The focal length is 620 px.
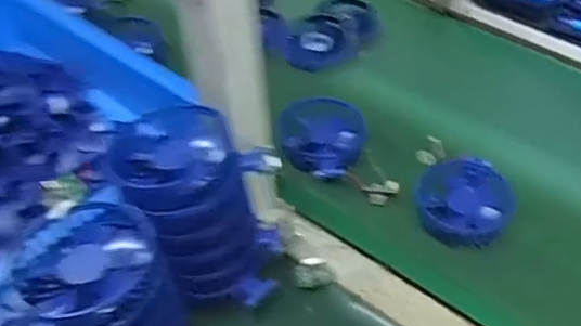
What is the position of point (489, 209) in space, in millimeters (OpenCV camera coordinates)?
(182, 43, 550)

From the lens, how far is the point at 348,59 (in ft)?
2.403

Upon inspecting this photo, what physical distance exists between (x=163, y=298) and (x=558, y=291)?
331 millimetres

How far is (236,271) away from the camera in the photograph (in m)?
0.502

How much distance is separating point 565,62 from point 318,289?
44.5cm

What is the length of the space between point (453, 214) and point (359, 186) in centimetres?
10.1

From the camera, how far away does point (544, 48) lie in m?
0.749

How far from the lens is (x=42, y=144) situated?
0.604m

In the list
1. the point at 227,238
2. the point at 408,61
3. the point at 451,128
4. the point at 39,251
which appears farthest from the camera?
the point at 408,61

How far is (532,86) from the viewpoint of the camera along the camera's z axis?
0.712 m

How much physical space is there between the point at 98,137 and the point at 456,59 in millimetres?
418

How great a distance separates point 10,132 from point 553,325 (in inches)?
20.21

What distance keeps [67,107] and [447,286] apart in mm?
425

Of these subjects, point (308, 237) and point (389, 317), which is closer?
point (389, 317)

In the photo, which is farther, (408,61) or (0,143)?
(408,61)

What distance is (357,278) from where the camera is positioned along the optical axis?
52.4cm

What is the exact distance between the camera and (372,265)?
0.537 m

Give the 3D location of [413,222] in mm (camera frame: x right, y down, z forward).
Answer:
(116, 56, 572)

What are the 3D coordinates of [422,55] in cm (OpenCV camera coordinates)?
(16.0, -13.0, 74.0)

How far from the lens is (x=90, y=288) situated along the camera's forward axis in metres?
0.412

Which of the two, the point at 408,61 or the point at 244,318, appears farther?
the point at 408,61

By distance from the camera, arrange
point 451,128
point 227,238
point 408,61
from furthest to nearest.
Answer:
1. point 408,61
2. point 451,128
3. point 227,238

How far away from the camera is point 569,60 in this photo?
0.731 m
